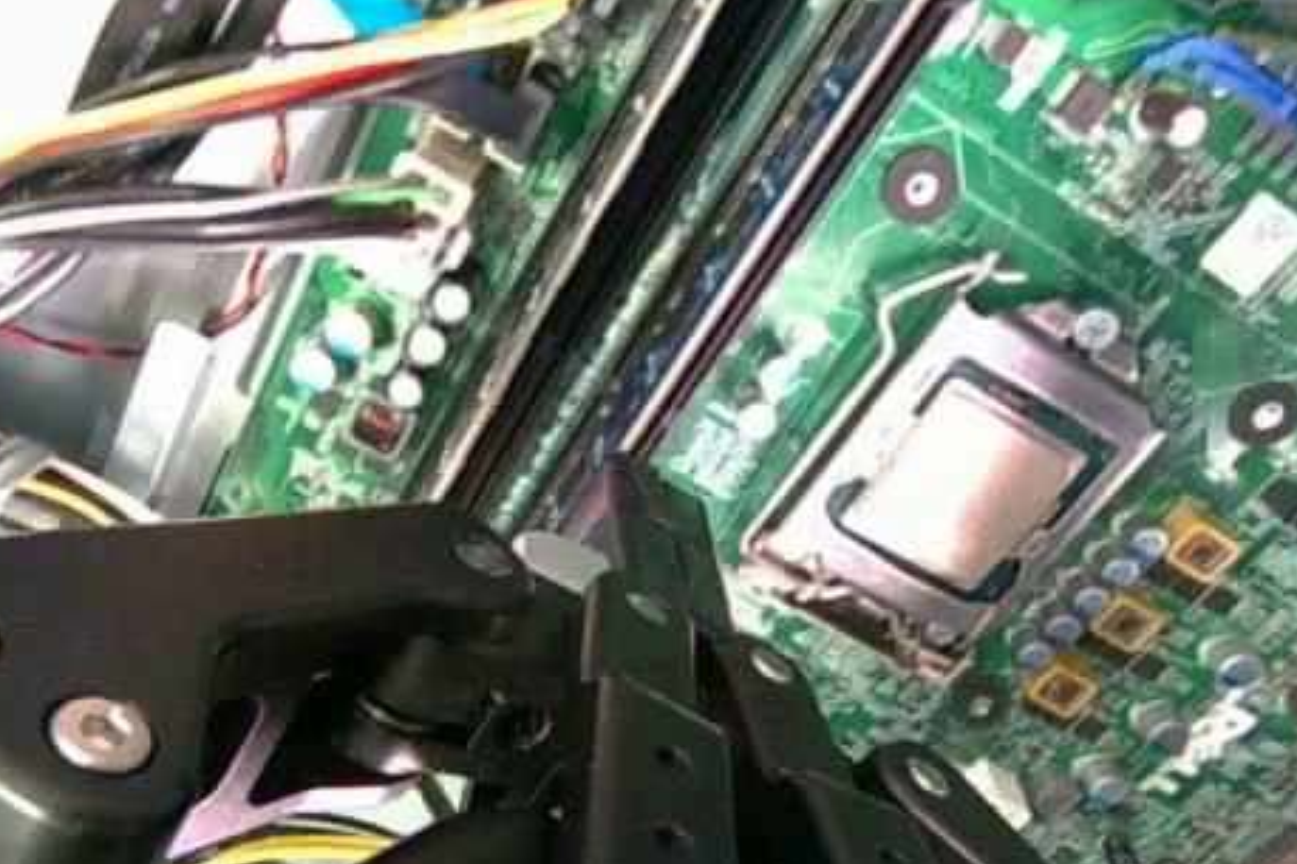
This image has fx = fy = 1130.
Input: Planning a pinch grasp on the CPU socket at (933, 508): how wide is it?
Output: 6.6 cm
